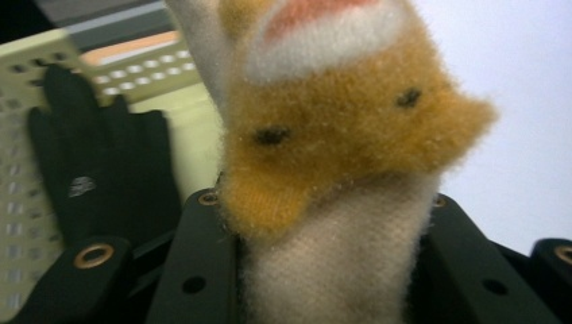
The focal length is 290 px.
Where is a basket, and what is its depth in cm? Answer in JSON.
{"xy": [154, 76], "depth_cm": 27.2}
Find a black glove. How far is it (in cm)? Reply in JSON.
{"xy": [101, 149], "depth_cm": 21.9}
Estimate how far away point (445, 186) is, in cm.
24.7
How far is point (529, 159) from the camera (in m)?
0.258
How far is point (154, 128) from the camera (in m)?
0.235
